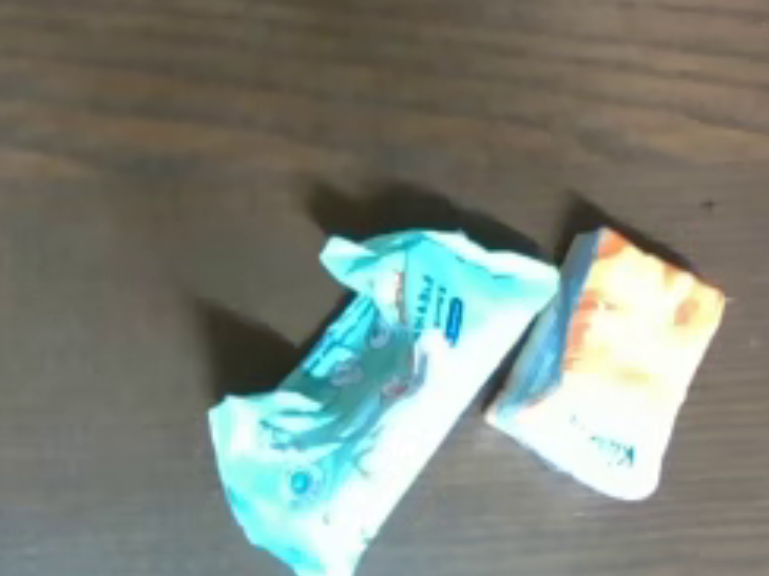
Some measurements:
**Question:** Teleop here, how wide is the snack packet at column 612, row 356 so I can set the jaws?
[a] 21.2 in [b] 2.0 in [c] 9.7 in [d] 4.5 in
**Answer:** [b]

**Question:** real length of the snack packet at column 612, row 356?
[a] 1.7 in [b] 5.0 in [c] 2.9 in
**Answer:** [c]

